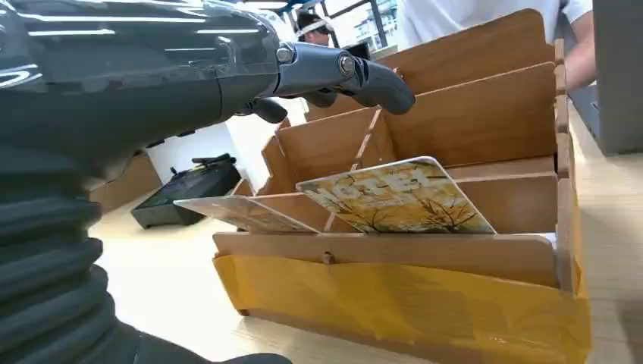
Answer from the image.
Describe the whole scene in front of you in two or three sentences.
A brown divided box with yellowish tape along its front sits on a light wooden surface, with two printed cards leaning in its front compartments. My dark robotic hand reaches over it from the left. A black tray-like object and people are in the background.

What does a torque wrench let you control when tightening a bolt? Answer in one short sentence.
It lets you control how much turning force is applied to the bolt.

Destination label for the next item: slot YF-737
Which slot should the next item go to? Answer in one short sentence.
The next item should go to slot YF-737.

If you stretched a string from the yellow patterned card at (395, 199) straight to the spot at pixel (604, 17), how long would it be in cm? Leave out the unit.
23.3

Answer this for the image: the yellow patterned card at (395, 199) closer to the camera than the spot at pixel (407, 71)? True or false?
true

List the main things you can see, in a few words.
Robotic hand, divided box, two cards, black tray-like object, people.

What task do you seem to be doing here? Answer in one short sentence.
I seem to be sorting cards into a box with compartments.

